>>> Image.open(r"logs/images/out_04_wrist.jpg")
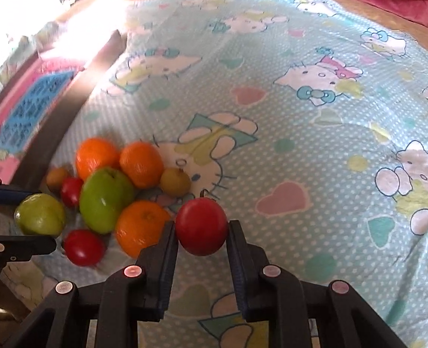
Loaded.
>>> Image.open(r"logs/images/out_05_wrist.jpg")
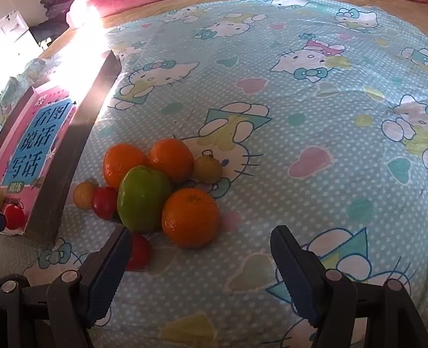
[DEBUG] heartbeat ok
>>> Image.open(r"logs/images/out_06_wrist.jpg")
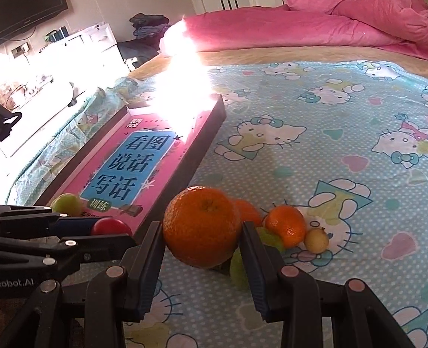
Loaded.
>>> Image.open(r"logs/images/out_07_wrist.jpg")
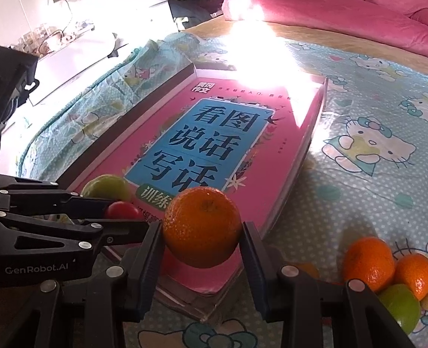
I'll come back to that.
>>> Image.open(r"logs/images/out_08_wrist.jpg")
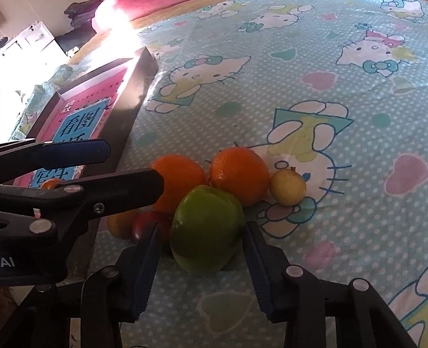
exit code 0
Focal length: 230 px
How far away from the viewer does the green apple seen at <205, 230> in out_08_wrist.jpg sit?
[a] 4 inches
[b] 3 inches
[a]
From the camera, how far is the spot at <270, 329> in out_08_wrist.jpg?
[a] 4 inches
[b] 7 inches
[a]
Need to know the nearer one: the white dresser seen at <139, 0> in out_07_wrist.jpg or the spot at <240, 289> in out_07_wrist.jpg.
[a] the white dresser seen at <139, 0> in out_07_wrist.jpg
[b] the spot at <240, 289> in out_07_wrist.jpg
[b]
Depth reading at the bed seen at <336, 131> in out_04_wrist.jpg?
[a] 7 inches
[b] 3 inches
[a]
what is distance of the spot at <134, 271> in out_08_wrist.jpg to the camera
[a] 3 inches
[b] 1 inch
[a]
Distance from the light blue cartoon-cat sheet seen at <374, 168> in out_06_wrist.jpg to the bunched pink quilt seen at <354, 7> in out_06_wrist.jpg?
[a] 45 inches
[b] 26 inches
[b]
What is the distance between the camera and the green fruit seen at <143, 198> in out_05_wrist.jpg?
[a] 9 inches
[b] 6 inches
[b]
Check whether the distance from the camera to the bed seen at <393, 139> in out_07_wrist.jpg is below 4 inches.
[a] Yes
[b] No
[b]
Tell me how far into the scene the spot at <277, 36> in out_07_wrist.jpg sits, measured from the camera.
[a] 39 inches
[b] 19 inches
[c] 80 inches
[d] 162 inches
[b]
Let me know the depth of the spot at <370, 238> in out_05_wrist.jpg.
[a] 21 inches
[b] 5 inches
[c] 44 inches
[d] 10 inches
[b]
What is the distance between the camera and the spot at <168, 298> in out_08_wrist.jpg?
5 inches
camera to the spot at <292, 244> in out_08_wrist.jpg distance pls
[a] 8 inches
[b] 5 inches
[b]
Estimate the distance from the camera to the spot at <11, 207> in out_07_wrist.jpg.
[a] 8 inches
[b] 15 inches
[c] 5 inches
[c]
